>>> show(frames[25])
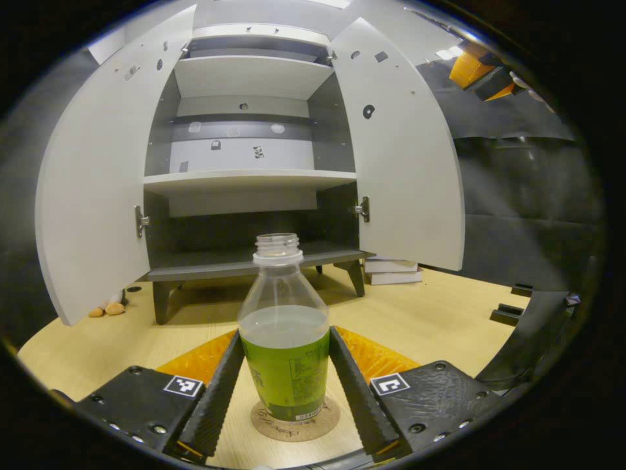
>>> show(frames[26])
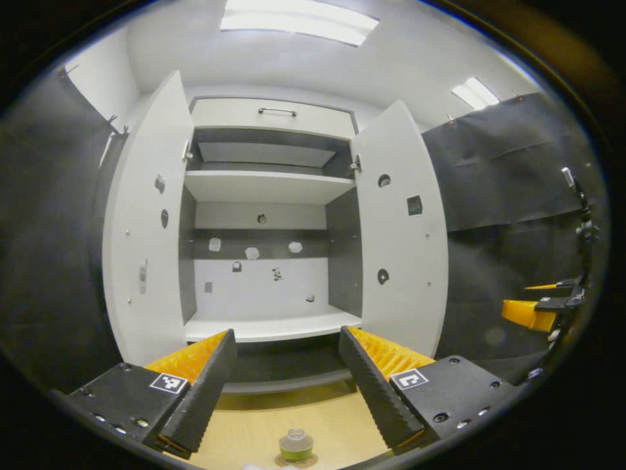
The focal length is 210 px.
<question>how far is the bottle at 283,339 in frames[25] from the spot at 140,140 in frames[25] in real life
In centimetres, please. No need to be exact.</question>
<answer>39</answer>
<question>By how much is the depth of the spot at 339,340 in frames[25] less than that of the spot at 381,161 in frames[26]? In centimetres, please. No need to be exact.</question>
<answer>33</answer>
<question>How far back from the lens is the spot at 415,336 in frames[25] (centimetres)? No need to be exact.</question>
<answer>30</answer>
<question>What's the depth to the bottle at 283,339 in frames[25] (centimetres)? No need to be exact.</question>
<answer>10</answer>
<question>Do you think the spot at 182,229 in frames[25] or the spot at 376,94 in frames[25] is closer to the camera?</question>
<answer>spot at 376,94 in frames[25]</answer>
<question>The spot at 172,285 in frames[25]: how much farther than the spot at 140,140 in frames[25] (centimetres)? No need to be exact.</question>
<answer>10</answer>
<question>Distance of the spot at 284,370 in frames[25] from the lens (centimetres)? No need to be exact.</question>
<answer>10</answer>
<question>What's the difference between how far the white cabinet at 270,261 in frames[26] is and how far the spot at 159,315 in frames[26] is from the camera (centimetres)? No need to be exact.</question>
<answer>45</answer>
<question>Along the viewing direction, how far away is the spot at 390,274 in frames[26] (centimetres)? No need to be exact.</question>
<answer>42</answer>
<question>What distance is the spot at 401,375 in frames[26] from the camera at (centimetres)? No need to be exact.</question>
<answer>7</answer>
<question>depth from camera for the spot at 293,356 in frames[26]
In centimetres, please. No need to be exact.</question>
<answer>61</answer>
